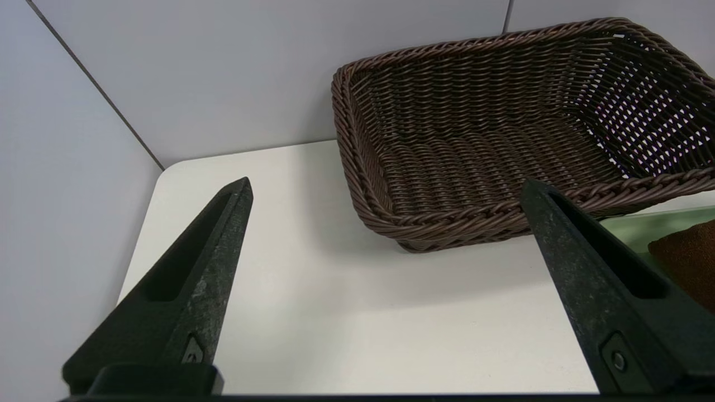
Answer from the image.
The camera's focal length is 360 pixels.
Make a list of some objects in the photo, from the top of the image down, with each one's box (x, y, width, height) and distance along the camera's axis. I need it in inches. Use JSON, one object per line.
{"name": "brown wicker basket", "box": [332, 18, 383, 234], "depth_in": 15.7}
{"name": "green tray", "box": [600, 206, 115, 61], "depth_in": 12.3}
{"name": "brown sponge", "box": [648, 220, 67, 94], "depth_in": 10.5}

